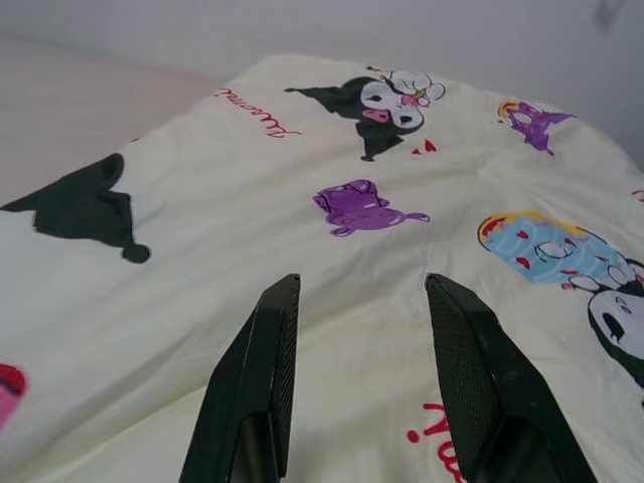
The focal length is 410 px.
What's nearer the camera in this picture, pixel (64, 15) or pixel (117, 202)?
pixel (117, 202)

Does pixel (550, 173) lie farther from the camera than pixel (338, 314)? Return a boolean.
True

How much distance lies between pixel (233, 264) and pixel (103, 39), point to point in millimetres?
811

